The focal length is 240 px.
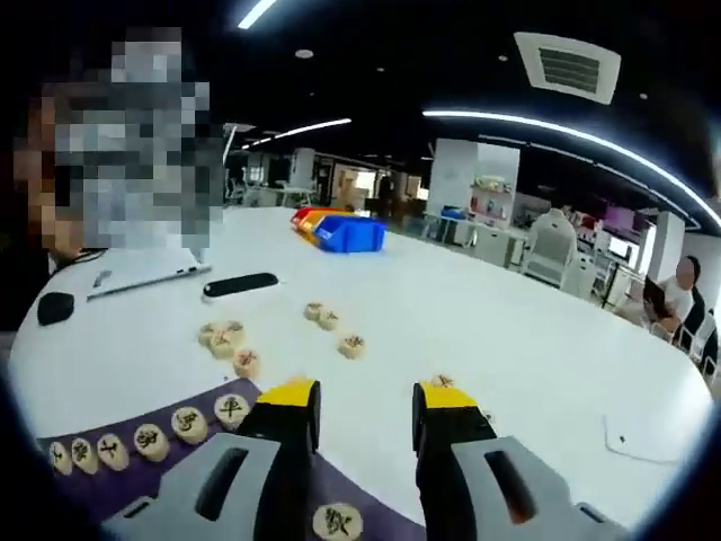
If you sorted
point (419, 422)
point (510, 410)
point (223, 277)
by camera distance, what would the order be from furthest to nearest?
point (223, 277) → point (510, 410) → point (419, 422)

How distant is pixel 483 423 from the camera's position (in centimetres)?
6.7

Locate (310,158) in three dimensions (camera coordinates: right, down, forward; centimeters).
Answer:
(-128.6, -263.7, 495.0)

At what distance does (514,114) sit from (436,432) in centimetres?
399.6

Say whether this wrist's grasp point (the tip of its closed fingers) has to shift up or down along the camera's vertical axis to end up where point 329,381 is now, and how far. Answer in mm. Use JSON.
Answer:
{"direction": "down", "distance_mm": 41}

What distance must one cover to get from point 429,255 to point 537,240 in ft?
6.291

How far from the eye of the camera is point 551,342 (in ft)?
0.930

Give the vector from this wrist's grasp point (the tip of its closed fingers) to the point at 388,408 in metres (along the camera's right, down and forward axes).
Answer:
(0.007, 0.057, 0.044)

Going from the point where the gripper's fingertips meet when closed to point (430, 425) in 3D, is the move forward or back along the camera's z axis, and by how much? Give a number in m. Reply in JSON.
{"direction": "back", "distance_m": 0.056}

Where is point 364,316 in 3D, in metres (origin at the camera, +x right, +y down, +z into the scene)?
(-0.002, 0.058, 0.311)

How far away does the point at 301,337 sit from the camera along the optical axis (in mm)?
247

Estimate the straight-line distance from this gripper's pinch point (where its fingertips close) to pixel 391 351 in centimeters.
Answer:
12.6

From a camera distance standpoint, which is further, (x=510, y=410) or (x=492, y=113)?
(x=492, y=113)

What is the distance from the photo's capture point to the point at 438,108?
3076mm

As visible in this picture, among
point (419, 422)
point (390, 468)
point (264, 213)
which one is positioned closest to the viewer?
point (419, 422)

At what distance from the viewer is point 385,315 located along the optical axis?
32.2 centimetres

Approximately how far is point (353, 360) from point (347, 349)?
0.012 metres

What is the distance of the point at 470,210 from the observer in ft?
10.517

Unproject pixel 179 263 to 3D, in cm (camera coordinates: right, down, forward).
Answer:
(-34.3, -1.6, 33.9)

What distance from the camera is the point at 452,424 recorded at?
0.070 m

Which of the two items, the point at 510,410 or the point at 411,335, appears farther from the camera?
the point at 411,335

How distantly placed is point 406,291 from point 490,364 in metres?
0.205

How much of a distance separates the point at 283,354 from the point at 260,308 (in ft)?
0.324

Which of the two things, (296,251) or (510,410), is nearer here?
(510,410)

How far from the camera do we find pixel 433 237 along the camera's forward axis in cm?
394.0

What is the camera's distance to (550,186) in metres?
3.825

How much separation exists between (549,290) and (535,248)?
179.6cm
